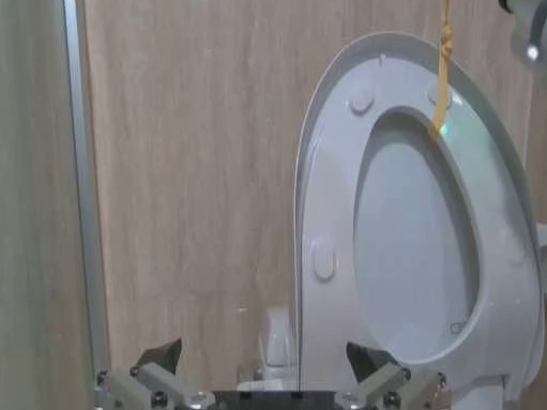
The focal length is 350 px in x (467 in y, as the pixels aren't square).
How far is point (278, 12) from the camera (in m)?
0.795
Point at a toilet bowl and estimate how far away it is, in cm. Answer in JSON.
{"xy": [415, 243], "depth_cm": 58.4}
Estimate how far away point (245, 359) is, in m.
0.842
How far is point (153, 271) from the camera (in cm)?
81.1
